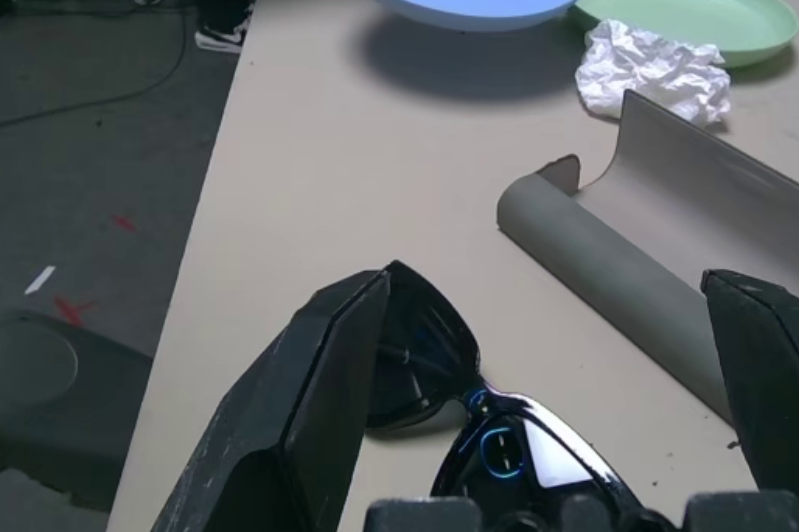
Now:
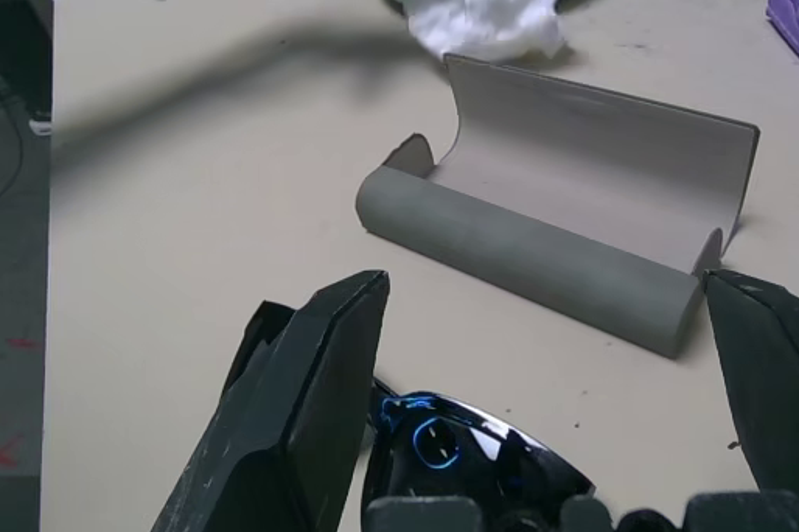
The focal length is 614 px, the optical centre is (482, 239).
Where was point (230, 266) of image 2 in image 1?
[366, 218]
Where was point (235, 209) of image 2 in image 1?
[383, 168]
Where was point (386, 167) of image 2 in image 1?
[539, 175]
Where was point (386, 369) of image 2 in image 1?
[489, 367]
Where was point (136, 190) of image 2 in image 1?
[300, 122]
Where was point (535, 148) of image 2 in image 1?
[681, 205]
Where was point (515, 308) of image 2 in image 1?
[622, 350]
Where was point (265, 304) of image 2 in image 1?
[395, 262]
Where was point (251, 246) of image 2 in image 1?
[389, 206]
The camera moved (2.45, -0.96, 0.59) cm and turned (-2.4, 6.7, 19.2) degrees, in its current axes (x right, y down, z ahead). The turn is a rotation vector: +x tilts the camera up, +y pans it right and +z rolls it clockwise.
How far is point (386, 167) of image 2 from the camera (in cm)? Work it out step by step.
Match in image 1: (539, 175)
Lens distortion: small
With the camera's turn undone = (539, 175) rotated by (2.4, -6.7, -19.2) degrees = (440, 146)
Parallax in x = 440 − 386 = 54 px
Pixels from centre = 440 − 482 = -42 px
Depth = (focal length × move right − pixels from centre × move ahead) / parallax = (614 × 2.45 − (-42) × 0.59) / 54 = (1504.3 − (-24.78)) / 54 = 1529.08 / 54 = 28.3 cm
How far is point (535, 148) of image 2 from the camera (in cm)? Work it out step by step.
Match in image 1: (681, 205)
Lens distortion: small
With the camera's turn undone = (681, 205) rotated by (2.4, -6.7, -19.2) degrees = (581, 130)
Parallax in x = 581 − 535 = 46 px
Pixels from centre = 581 − 482 = 99 px
Depth = (focal length × move right − pixels from centre × move ahead) / parallax = (614 × 2.45 − 99 × 0.59) / 46 = (1504.3 − 58.41) / 46 = 1445.89 / 46 = 31.4 cm
